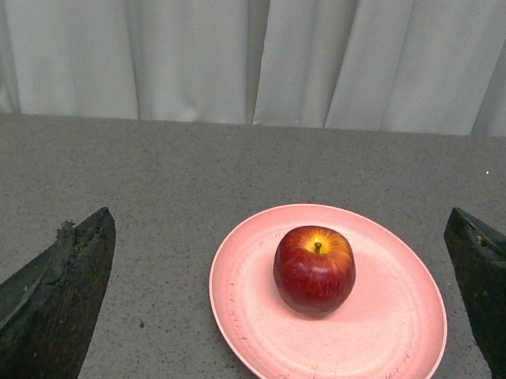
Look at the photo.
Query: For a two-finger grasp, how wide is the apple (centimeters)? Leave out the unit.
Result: 7.3
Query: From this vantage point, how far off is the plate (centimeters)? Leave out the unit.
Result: 38.3
